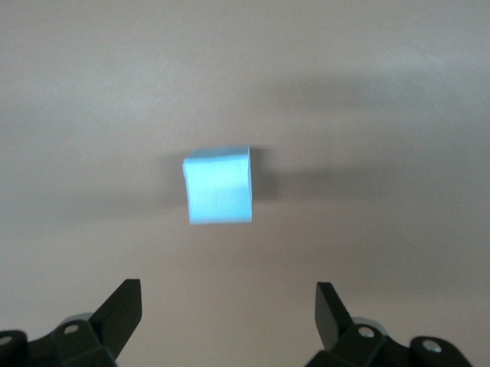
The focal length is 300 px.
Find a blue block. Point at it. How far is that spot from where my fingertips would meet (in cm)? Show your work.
Where the fingertips would meet: pixel (228, 298), depth ≈ 16.4 cm
Blue block: pixel (219, 185), depth ≈ 26.9 cm
Ahead = object depth − fingertip depth = 26.9 − 16.4 = 10.5 cm
Right of the fingertips ≈ -1.5 cm
Down from the fingertips ≈ -6.4 cm
Distance = √(ahead² + right² + down²) = √(10.5² + (-1.5)² + (-6.4)²) = 12.4 cm
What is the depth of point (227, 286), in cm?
36.5
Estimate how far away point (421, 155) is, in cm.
31.7
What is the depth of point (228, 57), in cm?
29.2
